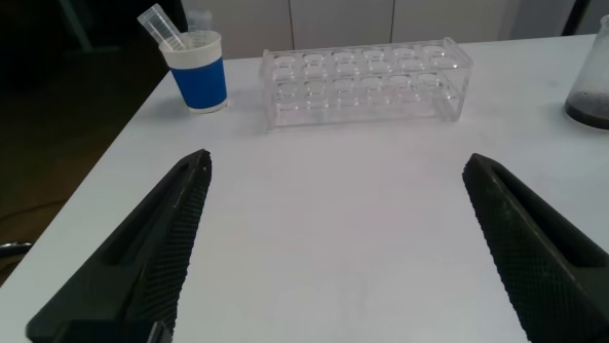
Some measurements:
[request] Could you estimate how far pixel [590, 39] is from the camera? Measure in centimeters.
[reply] The z-distance from the camera to pixel [590, 39] is 55.2 cm.
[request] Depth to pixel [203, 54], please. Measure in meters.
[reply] In this image, the depth of pixel [203, 54] is roughly 0.406 m.
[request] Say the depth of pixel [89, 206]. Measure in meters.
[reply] Relative to the camera, pixel [89, 206] sits at a depth of 0.335 m.
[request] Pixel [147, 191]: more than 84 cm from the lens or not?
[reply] nope
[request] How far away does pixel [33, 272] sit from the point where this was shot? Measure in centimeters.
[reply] Along the camera's viewing axis, pixel [33, 272] is 27.5 cm out.
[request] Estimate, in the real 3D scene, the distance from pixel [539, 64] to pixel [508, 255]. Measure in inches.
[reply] Pixel [508, 255] lies at a distance from pixel [539, 64] of about 21.4 in.
